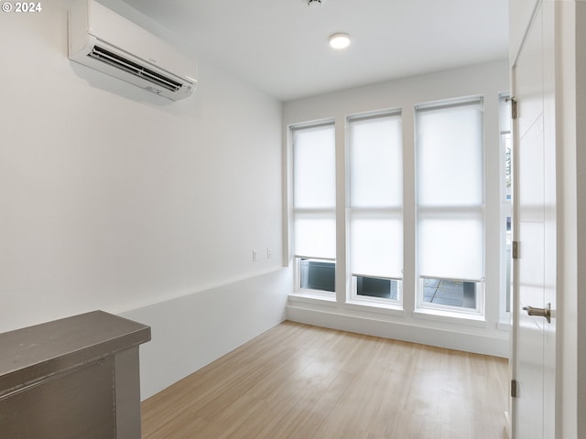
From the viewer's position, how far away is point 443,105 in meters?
3.41

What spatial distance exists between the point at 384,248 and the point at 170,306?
241cm

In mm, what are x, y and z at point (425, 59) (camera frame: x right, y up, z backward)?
(1306, 1577, -3078)

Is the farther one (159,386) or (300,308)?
(300,308)

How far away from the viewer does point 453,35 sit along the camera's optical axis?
8.71 ft

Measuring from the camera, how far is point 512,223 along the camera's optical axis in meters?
1.82

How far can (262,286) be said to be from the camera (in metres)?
3.71

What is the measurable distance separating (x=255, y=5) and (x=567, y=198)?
227cm

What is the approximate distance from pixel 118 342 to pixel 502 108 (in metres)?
3.74

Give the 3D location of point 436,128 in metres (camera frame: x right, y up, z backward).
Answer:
(1.57, 1.00, -3.42)

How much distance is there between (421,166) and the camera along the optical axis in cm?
348

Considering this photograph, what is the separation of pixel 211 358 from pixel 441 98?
11.6ft

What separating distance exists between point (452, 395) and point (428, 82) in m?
3.02

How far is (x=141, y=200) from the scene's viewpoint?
2.41m

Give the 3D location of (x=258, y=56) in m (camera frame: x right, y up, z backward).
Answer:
(-0.33, 1.57, -2.99)

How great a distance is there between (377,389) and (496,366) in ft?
4.11

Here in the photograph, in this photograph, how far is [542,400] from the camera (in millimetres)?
1240

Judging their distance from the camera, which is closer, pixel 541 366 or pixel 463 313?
pixel 541 366

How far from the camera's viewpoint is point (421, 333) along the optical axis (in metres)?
3.41

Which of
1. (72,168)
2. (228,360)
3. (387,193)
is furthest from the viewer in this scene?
(387,193)

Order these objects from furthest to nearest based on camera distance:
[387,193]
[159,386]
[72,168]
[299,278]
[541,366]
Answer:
[299,278]
[387,193]
[159,386]
[72,168]
[541,366]

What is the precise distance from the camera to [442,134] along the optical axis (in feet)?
11.1

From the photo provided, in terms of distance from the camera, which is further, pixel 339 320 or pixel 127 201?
pixel 339 320
